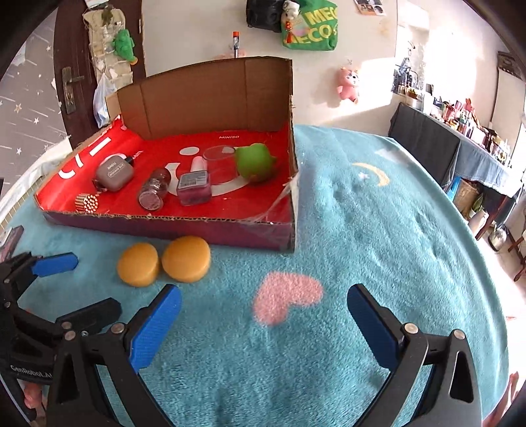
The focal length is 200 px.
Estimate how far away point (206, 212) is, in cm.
18.9
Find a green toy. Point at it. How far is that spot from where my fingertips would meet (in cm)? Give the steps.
Where the fingertips would meet: pixel (265, 283), depth ≈ 12.9 cm
Green toy: pixel (254, 161), depth ≈ 20.2 cm
Forward = object depth - fingertip depth = 20.2 - 12.9 = 7.3 cm
Right of the fingertips ≈ -1.0 cm
Down from the fingertips ≈ -10.6 cm
Total distance = √(forward² + right² + down²) = √(7.3² + (-1.0)² + (-10.6)²) = 12.9 cm
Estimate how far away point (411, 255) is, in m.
0.152
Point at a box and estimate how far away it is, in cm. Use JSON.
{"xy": [183, 227], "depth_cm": 13.6}
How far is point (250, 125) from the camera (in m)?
0.326
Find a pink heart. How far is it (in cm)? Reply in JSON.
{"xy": [285, 300], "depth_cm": 13.1}
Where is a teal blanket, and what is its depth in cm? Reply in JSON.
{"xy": [378, 230], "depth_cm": 17.5}
